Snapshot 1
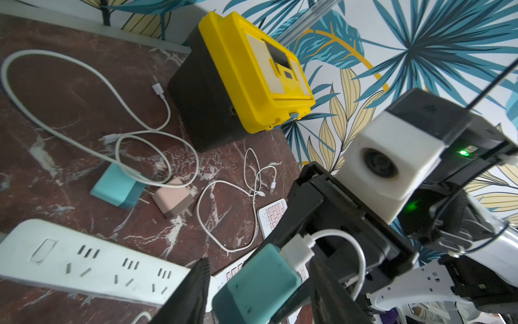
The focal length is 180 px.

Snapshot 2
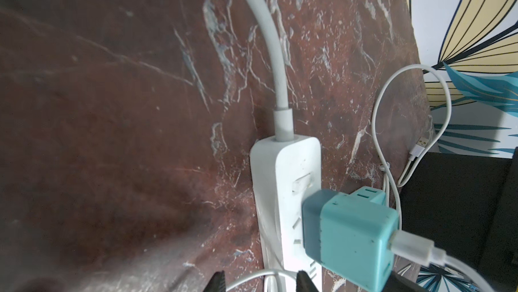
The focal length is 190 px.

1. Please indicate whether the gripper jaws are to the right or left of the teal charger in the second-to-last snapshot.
Right
